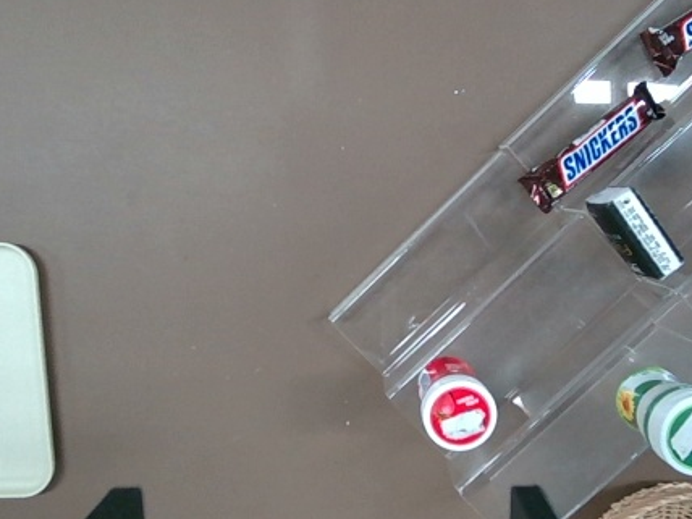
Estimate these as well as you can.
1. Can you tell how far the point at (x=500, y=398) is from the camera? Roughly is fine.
I'd say 61 centimetres.
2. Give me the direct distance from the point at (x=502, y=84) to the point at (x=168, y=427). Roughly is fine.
Around 47 centimetres, point to point.
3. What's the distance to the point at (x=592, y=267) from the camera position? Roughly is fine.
It's about 60 centimetres away.
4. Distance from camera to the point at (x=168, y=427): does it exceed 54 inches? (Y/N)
N
